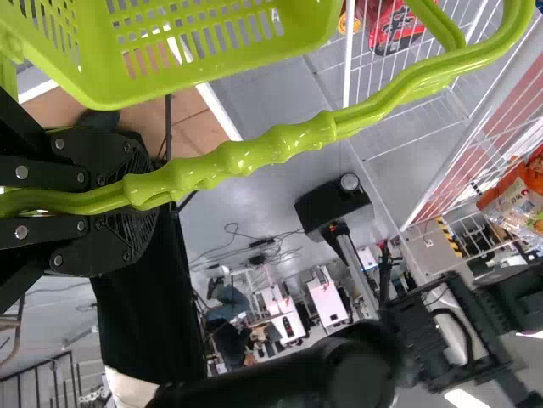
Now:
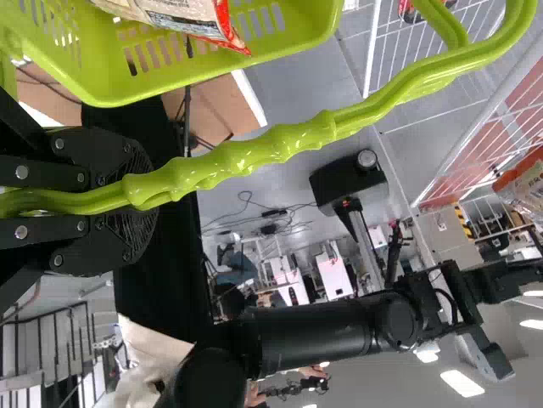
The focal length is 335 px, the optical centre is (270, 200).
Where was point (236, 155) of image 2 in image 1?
moved
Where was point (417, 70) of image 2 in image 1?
moved
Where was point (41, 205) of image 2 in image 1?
on the gripper
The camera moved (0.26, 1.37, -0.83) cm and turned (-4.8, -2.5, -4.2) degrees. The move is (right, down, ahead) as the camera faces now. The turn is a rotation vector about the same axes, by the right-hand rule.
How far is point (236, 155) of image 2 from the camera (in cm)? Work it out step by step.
In image 1: it moved, so can't triangulate
Depth ≈ 15.6 cm
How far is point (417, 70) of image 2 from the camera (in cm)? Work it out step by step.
In image 1: it moved, so can't triangulate
Depth ≈ 16.6 cm
